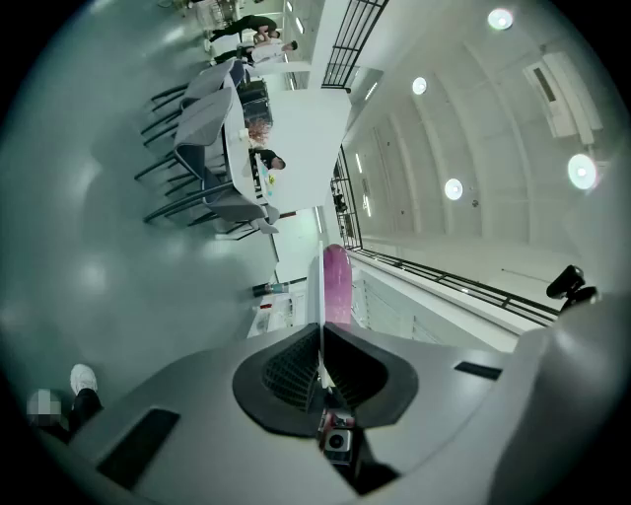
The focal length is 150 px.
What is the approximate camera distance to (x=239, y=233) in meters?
2.825

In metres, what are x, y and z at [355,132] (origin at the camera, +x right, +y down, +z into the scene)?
(1.837, -5.789, 6.070)

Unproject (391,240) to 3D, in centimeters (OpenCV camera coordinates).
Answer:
(352.0, -50.4, 666.4)

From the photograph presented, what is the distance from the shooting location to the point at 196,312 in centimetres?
125.1

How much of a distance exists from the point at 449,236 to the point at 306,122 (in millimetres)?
5707

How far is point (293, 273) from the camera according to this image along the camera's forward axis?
6731mm

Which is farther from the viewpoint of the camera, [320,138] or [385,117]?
[385,117]

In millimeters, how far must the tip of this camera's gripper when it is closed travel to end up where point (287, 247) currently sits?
6470

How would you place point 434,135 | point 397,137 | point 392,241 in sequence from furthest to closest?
point 392,241
point 397,137
point 434,135

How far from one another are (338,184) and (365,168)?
286.8 cm

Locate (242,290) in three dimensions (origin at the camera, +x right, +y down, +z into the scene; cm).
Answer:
(-139.1, 73.1, 252.2)

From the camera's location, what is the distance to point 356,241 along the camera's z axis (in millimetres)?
6345

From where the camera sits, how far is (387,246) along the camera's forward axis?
273.98 inches

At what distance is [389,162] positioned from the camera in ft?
18.473

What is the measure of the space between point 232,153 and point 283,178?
3352 mm

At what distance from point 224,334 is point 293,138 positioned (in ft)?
15.636

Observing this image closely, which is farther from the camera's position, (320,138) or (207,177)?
(320,138)

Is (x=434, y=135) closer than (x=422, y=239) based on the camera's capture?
Yes

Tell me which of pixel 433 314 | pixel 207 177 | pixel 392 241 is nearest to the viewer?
pixel 207 177

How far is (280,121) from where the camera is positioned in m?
3.419

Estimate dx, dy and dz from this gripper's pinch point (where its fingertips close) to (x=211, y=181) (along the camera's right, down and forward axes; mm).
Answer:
(-860, -605, 876)

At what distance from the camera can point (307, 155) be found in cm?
380.0

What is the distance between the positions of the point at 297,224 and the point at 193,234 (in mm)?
5039

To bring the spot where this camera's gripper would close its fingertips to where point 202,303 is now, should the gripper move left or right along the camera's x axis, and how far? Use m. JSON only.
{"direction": "left", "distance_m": 1.310}

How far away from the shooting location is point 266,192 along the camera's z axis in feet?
7.058

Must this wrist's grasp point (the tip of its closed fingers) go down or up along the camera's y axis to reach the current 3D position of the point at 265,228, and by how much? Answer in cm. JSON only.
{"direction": "up", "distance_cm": 42.4}

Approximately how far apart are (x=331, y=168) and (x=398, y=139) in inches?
140.37
